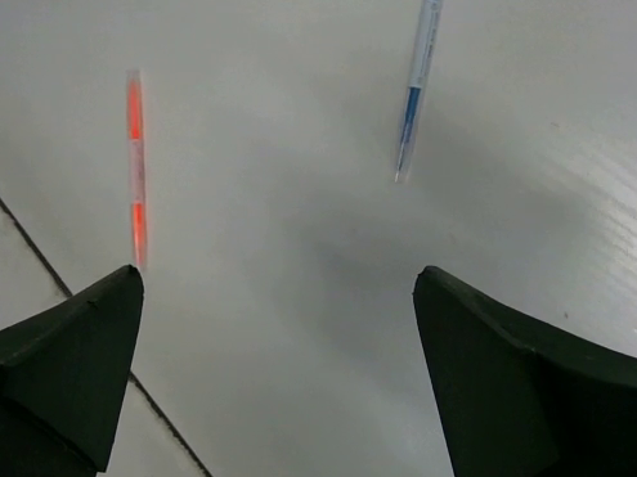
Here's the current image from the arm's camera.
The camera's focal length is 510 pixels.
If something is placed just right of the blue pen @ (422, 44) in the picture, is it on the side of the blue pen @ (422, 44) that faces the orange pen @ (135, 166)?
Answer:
No
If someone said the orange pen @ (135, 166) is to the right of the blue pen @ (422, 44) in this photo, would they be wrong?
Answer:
Yes
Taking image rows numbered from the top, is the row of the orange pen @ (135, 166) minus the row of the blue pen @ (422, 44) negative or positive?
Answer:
Positive
